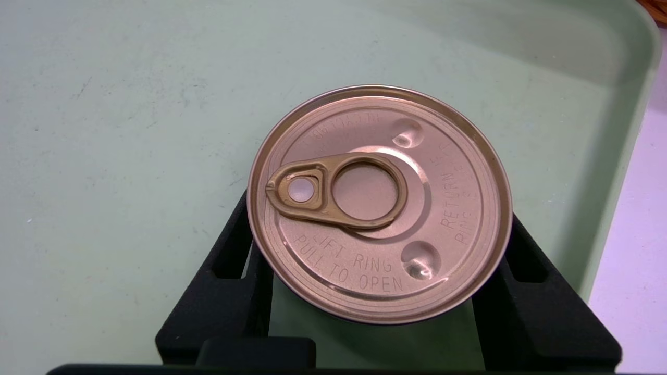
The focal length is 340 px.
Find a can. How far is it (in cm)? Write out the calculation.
Position in the image: (381, 197)
Edge pixels: (248, 204), (511, 204)
Span in the image = 511 - 248 = 263 px
Actual span ≈ 6.6 cm
Depth = focal length * actual span / span in the image = 340 * 6.6 / 263 = 8.5 cm
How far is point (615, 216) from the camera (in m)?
0.116
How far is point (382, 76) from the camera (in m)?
0.146
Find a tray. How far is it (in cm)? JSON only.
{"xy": [151, 86], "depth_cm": 15.6}
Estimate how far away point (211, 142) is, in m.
0.141
